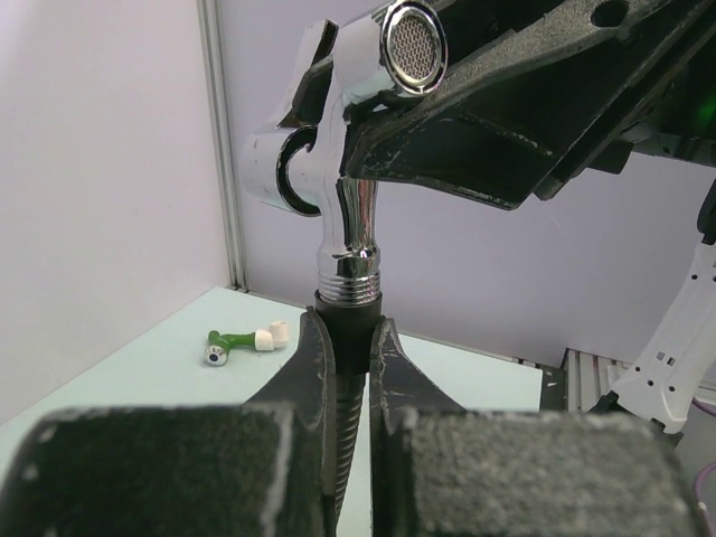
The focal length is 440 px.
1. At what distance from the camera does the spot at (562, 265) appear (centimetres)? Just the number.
74.9
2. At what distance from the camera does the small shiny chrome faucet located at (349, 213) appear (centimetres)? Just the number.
12.9
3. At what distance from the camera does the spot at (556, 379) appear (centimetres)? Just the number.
74.8
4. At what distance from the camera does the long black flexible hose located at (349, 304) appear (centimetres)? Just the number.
13.6
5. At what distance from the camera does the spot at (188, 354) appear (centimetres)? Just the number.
76.6
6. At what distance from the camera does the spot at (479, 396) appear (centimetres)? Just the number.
69.4
